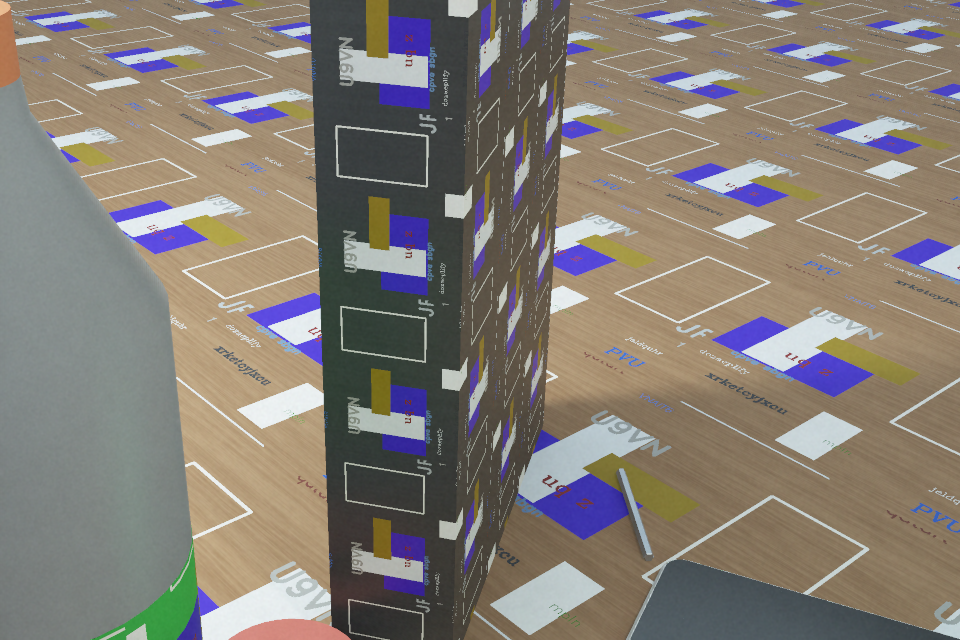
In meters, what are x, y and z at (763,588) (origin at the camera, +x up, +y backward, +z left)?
(-0.127, -0.567, -0.135)

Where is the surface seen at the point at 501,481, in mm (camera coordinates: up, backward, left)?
(-79, -584, -11)

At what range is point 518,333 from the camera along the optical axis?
573mm

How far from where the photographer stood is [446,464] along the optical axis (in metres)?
0.475

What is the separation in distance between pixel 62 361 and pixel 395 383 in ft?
0.637

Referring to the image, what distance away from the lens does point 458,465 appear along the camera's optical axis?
476 millimetres

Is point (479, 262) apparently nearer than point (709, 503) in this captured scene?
Yes

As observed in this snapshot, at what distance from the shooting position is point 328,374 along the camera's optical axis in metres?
0.469

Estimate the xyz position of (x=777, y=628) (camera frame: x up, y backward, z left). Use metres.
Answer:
(-0.140, -0.542, -0.135)

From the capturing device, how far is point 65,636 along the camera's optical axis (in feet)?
1.017

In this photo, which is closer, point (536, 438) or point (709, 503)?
point (709, 503)

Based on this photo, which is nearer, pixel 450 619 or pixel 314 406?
pixel 450 619

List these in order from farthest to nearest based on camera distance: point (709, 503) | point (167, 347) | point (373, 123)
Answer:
point (709, 503) > point (373, 123) > point (167, 347)

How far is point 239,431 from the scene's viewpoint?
2.260 ft

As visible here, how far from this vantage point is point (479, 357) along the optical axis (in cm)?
48.8

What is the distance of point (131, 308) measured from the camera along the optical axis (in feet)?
0.981

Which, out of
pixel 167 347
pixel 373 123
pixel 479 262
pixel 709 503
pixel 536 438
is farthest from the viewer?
pixel 536 438

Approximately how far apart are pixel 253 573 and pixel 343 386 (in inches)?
6.12

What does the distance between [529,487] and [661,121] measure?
67.3 cm

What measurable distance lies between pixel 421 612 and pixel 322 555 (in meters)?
0.096

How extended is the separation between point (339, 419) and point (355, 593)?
8.8cm

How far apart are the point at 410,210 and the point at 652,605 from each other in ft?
0.777

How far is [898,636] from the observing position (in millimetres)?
540
